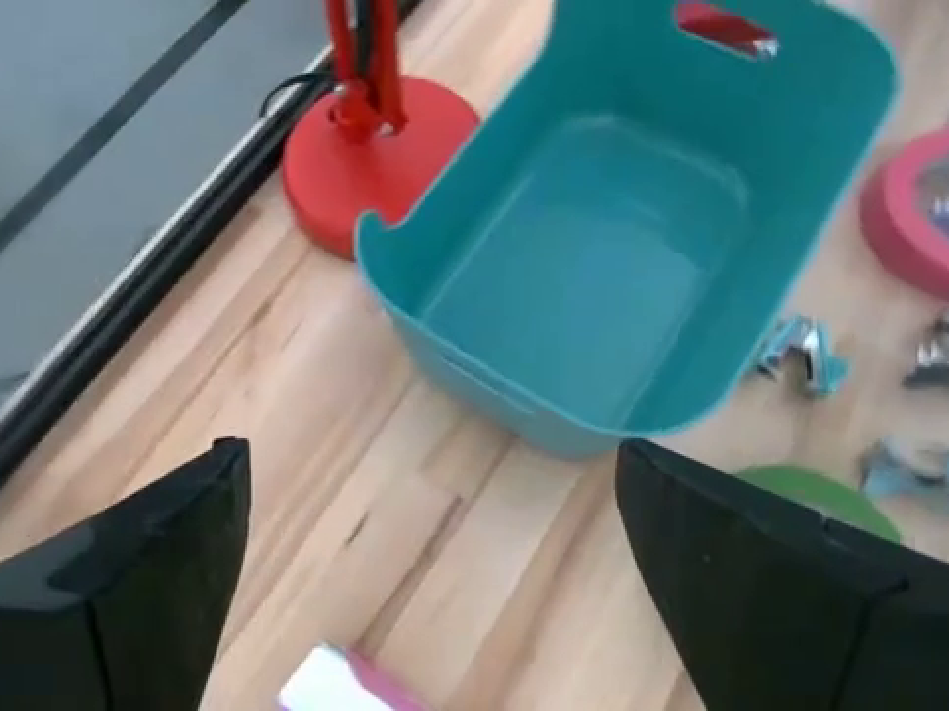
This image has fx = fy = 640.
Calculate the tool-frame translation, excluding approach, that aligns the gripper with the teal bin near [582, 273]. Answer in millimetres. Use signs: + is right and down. +118, +32
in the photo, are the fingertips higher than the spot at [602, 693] yes
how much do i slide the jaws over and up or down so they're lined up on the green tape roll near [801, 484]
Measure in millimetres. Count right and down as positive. +211, +120
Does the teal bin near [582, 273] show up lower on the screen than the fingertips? no
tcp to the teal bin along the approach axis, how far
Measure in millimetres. 314
